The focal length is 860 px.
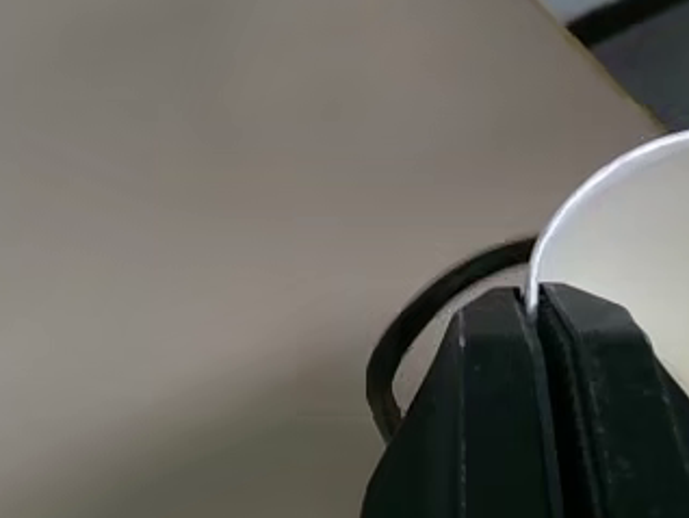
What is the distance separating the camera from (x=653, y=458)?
63mm

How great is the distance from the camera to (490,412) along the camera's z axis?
2.68 inches

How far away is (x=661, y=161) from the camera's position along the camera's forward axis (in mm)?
106

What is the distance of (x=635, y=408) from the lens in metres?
0.07

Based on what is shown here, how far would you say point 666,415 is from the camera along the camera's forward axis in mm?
66

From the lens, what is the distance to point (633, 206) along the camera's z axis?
0.11 metres
